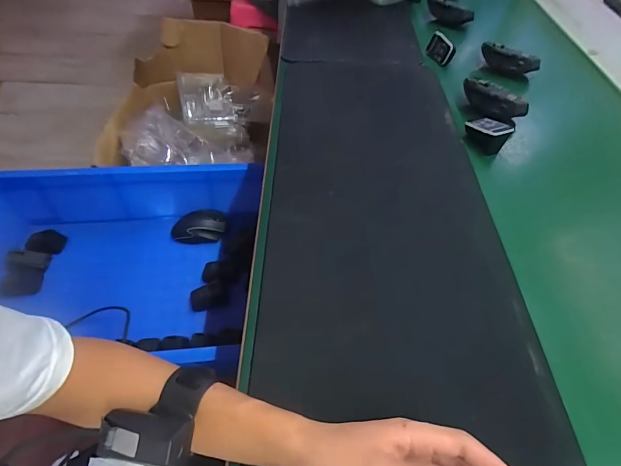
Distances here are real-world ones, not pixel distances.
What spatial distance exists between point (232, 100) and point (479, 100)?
0.78m

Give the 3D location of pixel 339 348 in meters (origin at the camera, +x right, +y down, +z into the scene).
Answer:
(0.035, 0.138, 0.430)

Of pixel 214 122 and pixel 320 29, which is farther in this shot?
pixel 214 122

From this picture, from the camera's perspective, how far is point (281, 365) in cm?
43.0

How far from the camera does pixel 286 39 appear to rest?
2.526 feet

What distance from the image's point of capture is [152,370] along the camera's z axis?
0.33 m

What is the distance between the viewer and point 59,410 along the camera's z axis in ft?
0.99

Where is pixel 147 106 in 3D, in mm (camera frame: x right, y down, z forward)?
(-494, -384, 1085)

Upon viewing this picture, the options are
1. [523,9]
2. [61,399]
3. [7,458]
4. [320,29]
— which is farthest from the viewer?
[523,9]

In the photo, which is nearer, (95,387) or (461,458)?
(461,458)

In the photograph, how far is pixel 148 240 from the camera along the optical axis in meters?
0.76

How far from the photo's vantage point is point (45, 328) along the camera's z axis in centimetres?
29.9

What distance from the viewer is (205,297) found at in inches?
26.42

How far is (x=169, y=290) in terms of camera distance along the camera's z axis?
2.262ft

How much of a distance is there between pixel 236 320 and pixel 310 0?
2.528 ft

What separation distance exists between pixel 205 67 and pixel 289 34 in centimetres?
53.3

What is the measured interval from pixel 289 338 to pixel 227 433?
153mm

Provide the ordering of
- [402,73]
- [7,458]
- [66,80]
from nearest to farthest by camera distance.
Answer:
[7,458]
[402,73]
[66,80]

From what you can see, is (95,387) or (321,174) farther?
(321,174)

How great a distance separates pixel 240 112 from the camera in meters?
1.06

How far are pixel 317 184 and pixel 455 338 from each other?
0.28 meters

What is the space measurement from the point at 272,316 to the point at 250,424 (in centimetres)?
15.3

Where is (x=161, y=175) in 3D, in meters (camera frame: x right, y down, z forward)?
(-0.297, -0.114, 0.713)
